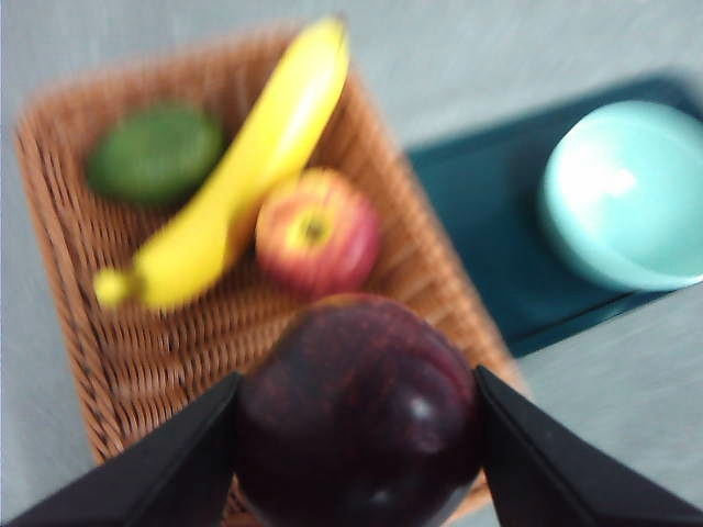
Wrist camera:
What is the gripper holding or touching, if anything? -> A round, dark purple-red object that looks like a plum is between the gripper's fingers.
depth check: the plum seen at (357,413) vs the red apple seen at (319,231), which is farther -> red apple
What's the range from the camera to the green fruit seen at (154,154) in inches? -> 11.2
Along the viewing direction, how far away is the yellow banana seen at (237,188) in inches? -> 11.3
Which would the camera see as farther away: the point at (97,159) or the point at (613,293)? -> point at (613,293)
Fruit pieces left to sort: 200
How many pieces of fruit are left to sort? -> 200 pieces
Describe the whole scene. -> A brown woven basket on a grey surface contains a yellow banana, a red and yellow apple and a green fruit. To the right, a light teal bowl sits on a dark teal tray. In the foreground, a gripper's black fingers are on either side of a dark, round, plum-like fruit.
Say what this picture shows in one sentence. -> A gripper has a dark round fruit between its fingers above a brown basket with other fruit in it, next to a teal bowl on a dark tray.
